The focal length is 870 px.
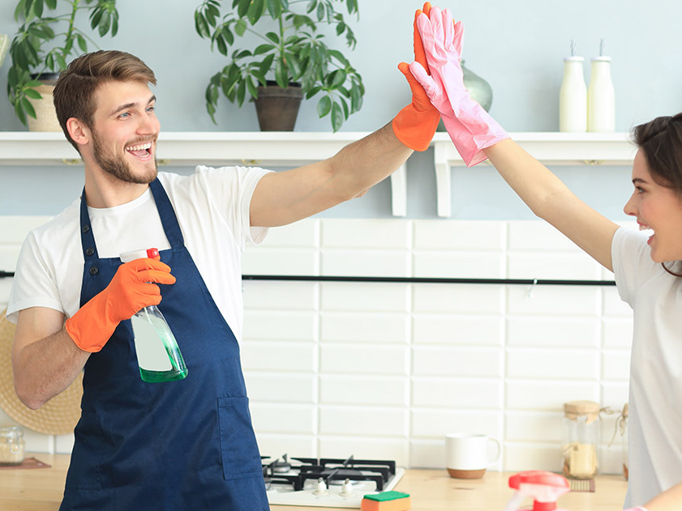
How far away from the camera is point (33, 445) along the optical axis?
2.67m

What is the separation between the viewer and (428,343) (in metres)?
2.51

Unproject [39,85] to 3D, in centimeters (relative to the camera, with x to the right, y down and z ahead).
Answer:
(-85, -48, 248)

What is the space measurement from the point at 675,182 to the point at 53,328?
1.18 meters

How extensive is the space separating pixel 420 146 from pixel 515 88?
3.21ft

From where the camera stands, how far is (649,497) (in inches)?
50.8

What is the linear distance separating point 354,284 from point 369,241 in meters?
0.13

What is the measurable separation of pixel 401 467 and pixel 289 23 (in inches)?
52.0

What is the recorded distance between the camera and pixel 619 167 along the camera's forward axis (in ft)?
7.95

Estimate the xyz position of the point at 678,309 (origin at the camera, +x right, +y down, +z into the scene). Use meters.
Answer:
(0.51, 0.08, 1.30)

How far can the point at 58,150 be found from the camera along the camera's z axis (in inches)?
99.1

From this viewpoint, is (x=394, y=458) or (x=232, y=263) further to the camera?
(x=394, y=458)

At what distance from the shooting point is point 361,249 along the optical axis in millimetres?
2534

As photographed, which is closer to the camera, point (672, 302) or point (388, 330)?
point (672, 302)

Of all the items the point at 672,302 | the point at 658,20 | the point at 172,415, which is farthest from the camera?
the point at 658,20

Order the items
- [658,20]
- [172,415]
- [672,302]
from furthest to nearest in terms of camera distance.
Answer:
[658,20] > [172,415] > [672,302]

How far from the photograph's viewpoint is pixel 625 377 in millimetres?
2401

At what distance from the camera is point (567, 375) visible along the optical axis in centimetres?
244

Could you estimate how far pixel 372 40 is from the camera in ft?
8.27

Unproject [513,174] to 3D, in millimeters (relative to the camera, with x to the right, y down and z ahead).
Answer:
(302, -142, 1517)

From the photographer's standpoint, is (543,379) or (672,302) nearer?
(672,302)

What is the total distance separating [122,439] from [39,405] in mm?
190

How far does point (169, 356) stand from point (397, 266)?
102 centimetres
